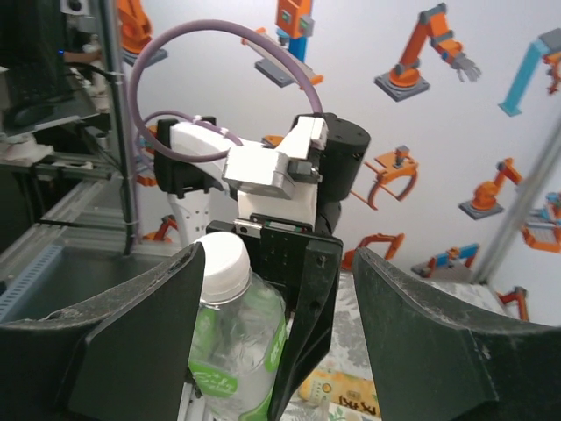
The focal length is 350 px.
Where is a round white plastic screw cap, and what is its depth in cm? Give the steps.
Pixel: (221, 259)
Edge pixels: (221, 231), (227, 299)
Apparent span = √((227 − 221)² + (299 − 231)²) = 68 px
Physical span ≈ 3.5 cm
Depth = focal length × physical span ÷ apparent span = 350 × 3.5 ÷ 68 = 18.0 cm
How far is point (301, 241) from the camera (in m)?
0.243
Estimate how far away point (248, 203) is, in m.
0.260
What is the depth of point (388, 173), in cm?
87.5
